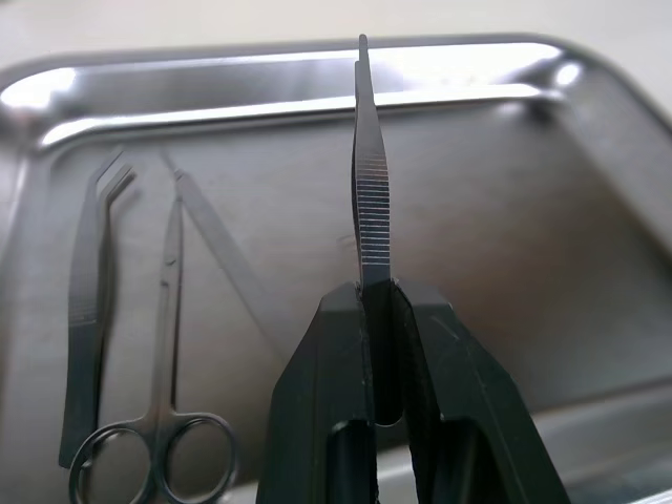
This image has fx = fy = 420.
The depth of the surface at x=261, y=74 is 17.9 cm.
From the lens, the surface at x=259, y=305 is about 14.3 cm away.
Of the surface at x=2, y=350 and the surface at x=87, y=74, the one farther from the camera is the surface at x=87, y=74.
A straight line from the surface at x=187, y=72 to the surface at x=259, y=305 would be 10.2 cm long.
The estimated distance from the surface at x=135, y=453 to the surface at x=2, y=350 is 5.5 cm.
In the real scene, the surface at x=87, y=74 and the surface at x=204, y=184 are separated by 6.0 cm, point to point.
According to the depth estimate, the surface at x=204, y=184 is 16.8 cm from the camera.
